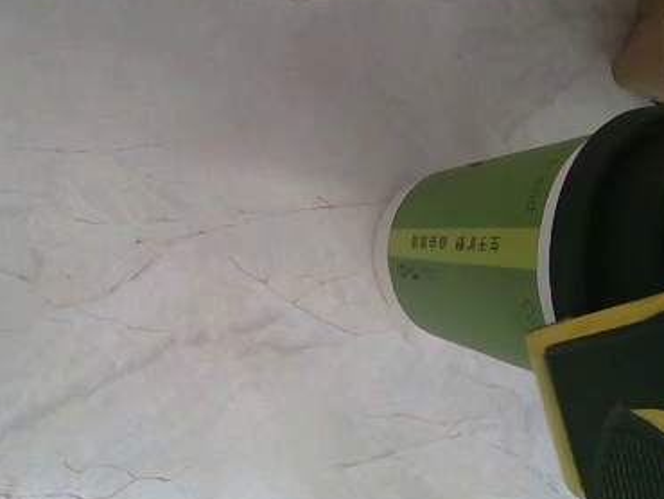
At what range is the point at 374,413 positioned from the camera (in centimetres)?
28.6

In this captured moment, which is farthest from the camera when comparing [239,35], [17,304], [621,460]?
[239,35]

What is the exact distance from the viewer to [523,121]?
0.323 metres

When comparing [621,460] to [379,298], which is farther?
[379,298]

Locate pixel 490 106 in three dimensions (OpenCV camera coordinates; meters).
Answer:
(0.069, -0.063, 0.313)

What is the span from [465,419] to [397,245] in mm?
88

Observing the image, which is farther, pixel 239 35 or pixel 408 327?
pixel 408 327

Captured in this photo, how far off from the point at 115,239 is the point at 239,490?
0.100 m

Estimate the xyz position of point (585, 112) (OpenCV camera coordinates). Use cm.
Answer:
(11.9, -6.5, 34.3)

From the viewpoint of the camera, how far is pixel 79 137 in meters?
0.223

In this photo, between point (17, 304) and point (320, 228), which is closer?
point (17, 304)

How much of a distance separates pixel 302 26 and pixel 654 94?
178 millimetres

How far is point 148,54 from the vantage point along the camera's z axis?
0.233 meters

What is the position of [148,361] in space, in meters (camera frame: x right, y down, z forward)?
(-0.062, 0.038, 0.238)

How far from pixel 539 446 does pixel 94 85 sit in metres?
0.244

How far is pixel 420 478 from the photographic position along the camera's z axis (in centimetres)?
29.8

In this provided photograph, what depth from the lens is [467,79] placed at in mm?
306

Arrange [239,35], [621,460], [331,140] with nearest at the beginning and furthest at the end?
[621,460] < [239,35] < [331,140]

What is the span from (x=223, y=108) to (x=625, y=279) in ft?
0.462

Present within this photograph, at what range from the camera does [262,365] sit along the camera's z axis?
0.853 ft

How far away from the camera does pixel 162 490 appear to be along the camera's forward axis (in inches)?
9.53

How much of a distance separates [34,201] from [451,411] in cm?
18.7

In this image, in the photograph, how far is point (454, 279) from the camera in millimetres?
235
